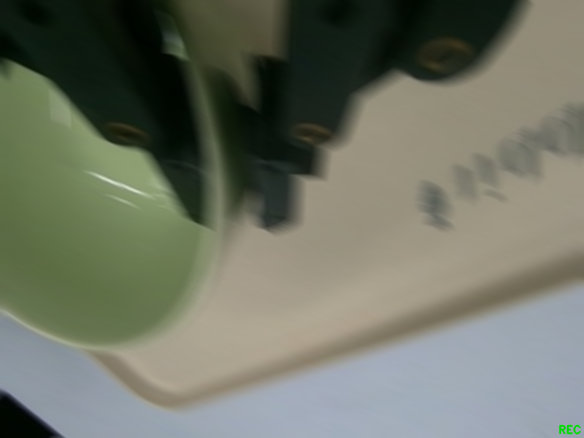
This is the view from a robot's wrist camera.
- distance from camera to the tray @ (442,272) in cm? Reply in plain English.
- 17.0cm.
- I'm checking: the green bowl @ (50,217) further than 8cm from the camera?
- yes
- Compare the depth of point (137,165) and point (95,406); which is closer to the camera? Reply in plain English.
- Point (137,165) is the nearer one.
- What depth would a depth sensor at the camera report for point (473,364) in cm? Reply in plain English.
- Roughly 19.4cm from the viewpoint.
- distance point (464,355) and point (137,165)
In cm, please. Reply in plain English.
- About 17.2cm apart.
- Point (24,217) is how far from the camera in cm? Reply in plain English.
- It's 12.2cm away.
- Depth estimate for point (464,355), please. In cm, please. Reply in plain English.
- About 19.3cm from the camera.
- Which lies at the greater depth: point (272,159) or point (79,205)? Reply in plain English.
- That's point (79,205).
